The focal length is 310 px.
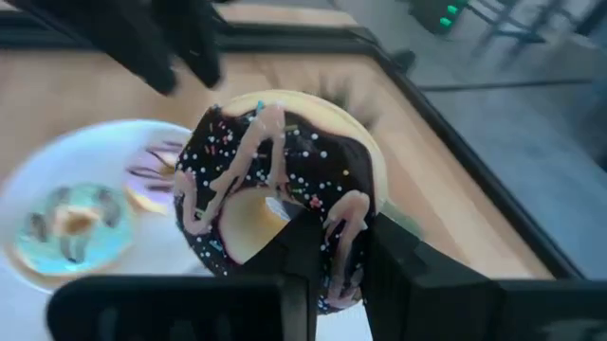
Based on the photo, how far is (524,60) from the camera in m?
3.58

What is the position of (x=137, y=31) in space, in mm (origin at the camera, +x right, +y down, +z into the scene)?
(-67, -56, 123)

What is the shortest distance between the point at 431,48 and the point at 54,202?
3537 mm

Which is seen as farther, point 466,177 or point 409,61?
point 409,61

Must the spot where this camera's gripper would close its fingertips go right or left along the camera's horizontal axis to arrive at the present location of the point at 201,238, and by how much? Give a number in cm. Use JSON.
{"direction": "left", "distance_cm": 4.5}

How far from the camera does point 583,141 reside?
2650mm

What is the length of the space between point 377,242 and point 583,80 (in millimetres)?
4860

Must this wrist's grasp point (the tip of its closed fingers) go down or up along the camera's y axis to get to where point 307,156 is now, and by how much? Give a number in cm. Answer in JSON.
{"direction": "up", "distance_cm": 2.2}

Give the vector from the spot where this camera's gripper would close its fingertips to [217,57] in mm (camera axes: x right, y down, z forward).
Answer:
(-54, -75, 44)

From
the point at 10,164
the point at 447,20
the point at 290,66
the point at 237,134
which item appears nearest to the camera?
the point at 237,134

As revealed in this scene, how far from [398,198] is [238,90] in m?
0.28

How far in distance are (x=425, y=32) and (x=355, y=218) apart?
12.865ft

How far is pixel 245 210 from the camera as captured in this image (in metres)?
0.10

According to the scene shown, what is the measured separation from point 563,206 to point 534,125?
0.95 metres

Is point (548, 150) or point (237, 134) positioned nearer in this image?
point (237, 134)

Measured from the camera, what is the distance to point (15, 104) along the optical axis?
0.35 metres

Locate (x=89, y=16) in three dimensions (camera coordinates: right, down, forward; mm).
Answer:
(-89, -64, 126)

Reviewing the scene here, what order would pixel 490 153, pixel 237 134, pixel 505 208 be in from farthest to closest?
1. pixel 490 153
2. pixel 505 208
3. pixel 237 134

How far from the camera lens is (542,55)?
3812 mm

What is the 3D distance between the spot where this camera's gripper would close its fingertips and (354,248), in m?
0.02

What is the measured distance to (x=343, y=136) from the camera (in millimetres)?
84

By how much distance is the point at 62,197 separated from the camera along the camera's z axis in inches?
10.06

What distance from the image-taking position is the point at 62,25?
13.2cm

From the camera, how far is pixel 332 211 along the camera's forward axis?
0.277 ft

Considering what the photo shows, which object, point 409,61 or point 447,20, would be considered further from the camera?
point 447,20

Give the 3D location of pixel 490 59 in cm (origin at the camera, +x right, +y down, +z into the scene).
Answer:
(205.6, -122.5, 334.4)

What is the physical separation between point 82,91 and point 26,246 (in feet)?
0.79
